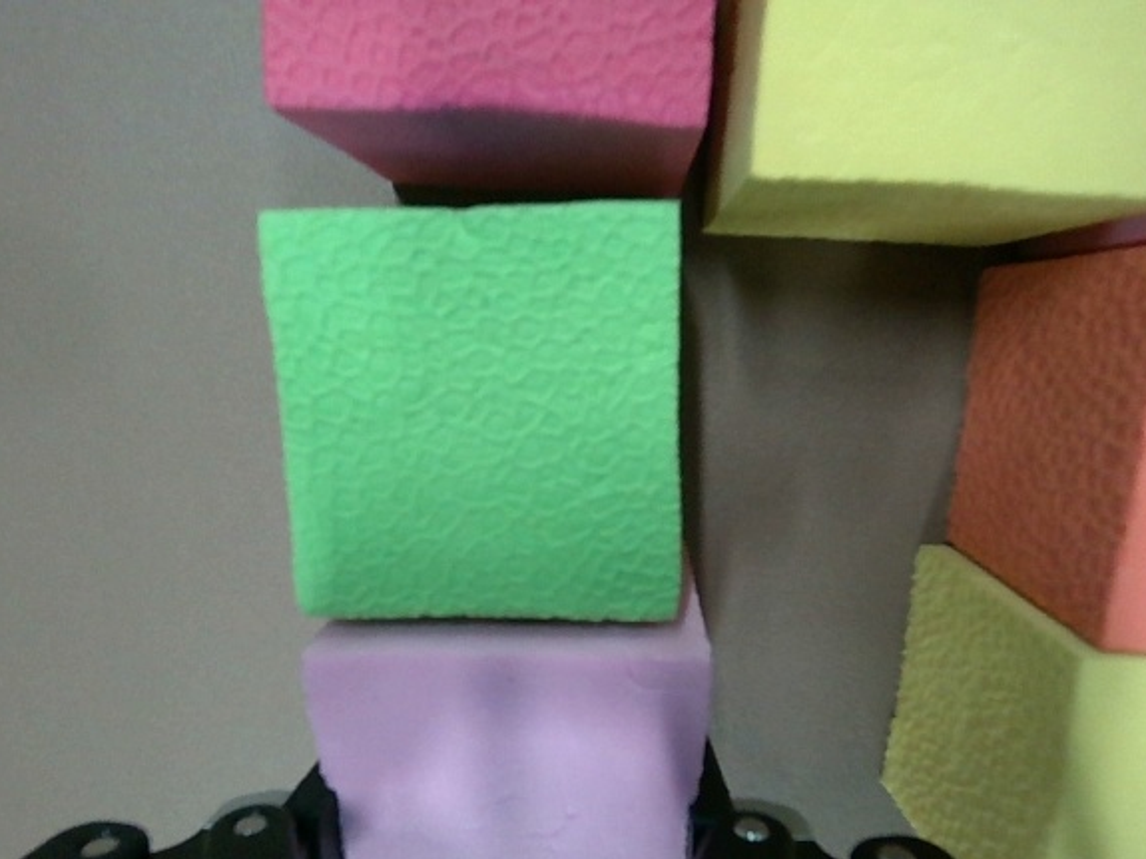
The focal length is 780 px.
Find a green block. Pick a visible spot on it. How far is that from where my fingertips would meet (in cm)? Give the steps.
Where the fingertips would meet: at (525, 778), depth ≈ 16.4 cm
Green block: at (477, 359), depth ≈ 10.7 cm
Forward = object depth - fingertip depth = 10.7 - 16.4 = -5.7 cm
Right of the fingertips ≈ -0.3 cm
Down from the fingertips ≈ -8.0 cm
Distance = sqrt(forward^2 + right^2 + down^2) = sqrt((-5.7)^2 + (-0.3)^2 + (-8.0)^2) = 9.8 cm
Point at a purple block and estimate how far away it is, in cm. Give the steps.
Pixel: (513, 766)
Opposite edges: (341, 805), (699, 767)
Size in pixels = sqrt((699 - 341)^2 + (805 - 767)^2) = 360 px
Real size ≈ 5.6 cm
Depth = focal length * real size / size in pixels = 780 * 5.6 / 360 = 12.1 cm
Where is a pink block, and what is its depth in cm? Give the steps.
Pixel: (481, 94)
Opposite edges: (268, 98), (708, 98)
Size in pixels = 708 - 268 = 440 px
Real size ≈ 5.9 cm
Depth = focal length * real size / size in pixels = 780 * 5.9 / 440 = 10.5 cm
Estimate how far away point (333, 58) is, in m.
0.10
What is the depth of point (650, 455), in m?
0.11
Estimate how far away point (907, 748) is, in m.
0.17
